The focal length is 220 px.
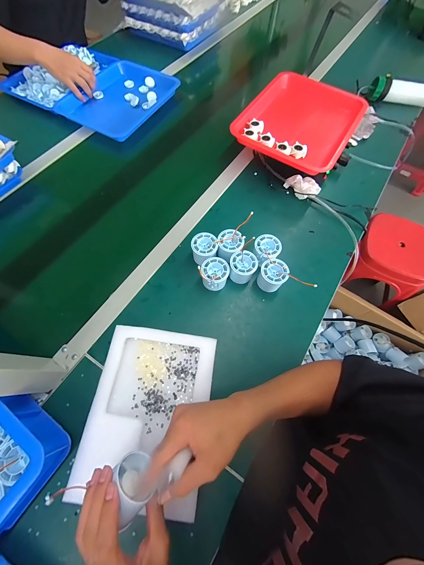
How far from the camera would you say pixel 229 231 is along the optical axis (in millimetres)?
473

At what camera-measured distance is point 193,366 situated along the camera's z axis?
0.402 meters

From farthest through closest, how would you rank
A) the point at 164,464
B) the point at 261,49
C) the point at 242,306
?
the point at 261,49 → the point at 242,306 → the point at 164,464

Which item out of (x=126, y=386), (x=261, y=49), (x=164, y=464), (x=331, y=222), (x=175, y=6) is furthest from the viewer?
(x=261, y=49)

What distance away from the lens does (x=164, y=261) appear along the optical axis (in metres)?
0.496

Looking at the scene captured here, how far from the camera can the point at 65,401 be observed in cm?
38.6

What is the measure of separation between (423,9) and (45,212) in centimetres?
164.7

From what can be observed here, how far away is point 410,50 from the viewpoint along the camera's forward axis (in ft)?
3.154

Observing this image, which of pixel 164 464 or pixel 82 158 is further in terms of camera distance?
pixel 82 158

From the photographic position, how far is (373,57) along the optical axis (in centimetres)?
101.6

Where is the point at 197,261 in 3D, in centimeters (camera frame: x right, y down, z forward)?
(-3.2, -4.7, 49.9)

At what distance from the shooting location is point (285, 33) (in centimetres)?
132.3

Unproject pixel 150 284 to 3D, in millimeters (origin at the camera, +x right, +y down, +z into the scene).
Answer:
(-131, 3, 479)

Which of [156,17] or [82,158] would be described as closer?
[82,158]

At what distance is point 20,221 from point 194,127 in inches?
22.84

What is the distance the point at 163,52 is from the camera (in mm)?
842

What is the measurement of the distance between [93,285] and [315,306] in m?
0.595

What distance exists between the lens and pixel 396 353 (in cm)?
78.7

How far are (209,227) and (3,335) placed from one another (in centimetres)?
52.7

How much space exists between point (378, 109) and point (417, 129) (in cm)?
107.7

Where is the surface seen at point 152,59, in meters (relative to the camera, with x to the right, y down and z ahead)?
(-0.227, -0.857, 0.856)

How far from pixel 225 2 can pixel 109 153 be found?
0.890m
